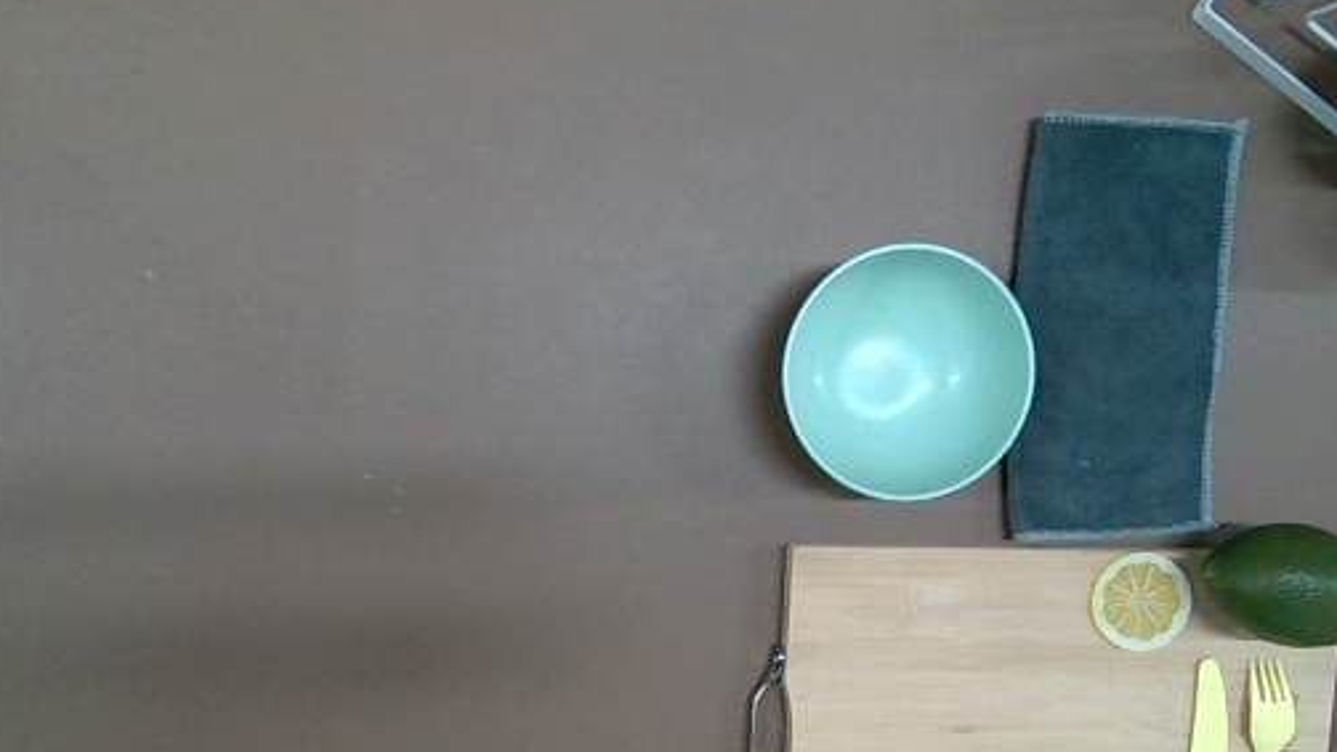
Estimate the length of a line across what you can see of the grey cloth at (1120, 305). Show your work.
Actual size ~ 23.9 cm
Endpoints: (1102, 539), (1136, 118)
Size in pixels = sqrt((1136 - 1102)**2 + (539 - 118)**2) = 422 px
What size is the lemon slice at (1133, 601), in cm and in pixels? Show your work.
Actual size ~ 5.8 cm
Endpoints: (1091, 601), (1189, 601)
Size in pixels = 1189 - 1091 = 98 px
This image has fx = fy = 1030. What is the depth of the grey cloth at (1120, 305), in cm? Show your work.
Depth = focal length * actual size / size in pixels = 1030 * 23.9 / 422 = 58.3 cm
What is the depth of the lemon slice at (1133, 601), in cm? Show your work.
Depth = focal length * actual size / size in pixels = 1030 * 5.8 / 98 = 61.0 cm
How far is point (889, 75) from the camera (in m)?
0.568
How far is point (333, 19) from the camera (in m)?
0.555
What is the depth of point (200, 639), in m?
0.587
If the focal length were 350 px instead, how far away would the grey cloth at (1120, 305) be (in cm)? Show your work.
Depth = focal length * actual size / size in pixels = 350 * 23.9 / 422 = 19.8 cm
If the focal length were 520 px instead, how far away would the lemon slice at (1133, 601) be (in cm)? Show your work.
Depth = focal length * actual size / size in pixels = 520 * 5.8 / 98 = 30.8 cm
